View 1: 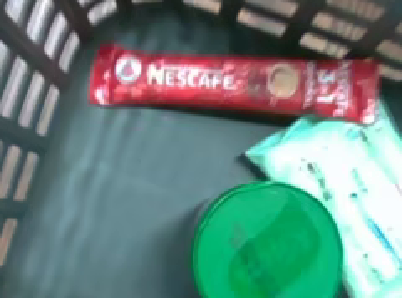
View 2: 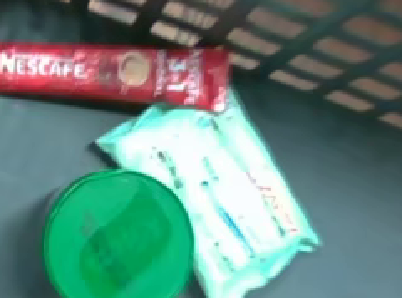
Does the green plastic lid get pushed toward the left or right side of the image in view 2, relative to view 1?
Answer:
left
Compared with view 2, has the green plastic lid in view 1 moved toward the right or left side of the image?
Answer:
right
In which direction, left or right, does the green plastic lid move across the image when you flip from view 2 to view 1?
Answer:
right
